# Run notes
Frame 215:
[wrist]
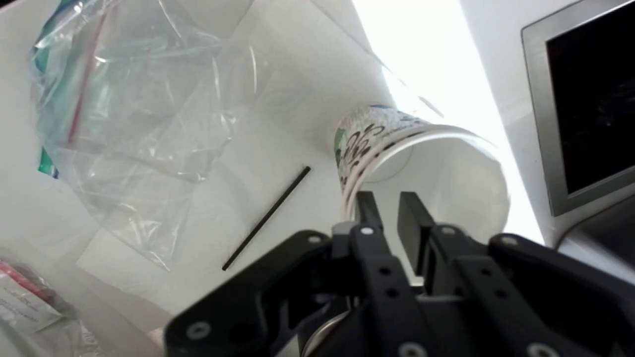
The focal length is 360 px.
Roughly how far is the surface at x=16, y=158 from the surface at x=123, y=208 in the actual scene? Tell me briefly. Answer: roughly 12.1 cm
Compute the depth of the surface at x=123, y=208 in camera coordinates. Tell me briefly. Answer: Maybe 21.5 cm.
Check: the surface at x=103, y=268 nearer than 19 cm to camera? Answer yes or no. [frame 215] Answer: No
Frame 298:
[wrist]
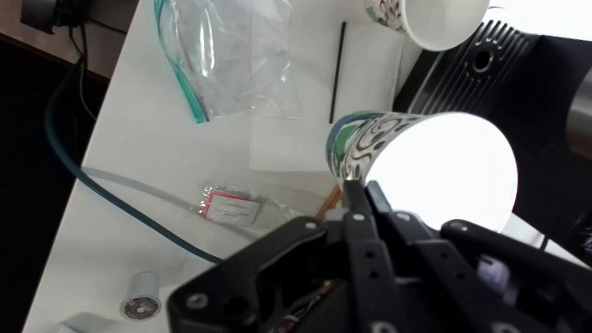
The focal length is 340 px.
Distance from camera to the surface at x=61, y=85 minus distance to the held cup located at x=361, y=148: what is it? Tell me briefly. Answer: 89.3 cm more distance.
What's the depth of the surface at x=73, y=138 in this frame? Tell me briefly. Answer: About 117.7 cm from the camera.
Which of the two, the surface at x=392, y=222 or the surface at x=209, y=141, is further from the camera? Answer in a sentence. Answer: The more distant is the surface at x=209, y=141.
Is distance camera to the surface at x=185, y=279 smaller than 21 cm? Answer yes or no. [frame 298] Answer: No
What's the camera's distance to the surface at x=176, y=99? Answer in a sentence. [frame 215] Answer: That's 18.3 cm.
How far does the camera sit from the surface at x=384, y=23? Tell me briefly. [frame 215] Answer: 25.9 cm.
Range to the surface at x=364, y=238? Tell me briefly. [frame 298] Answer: Maybe 10.7 cm.
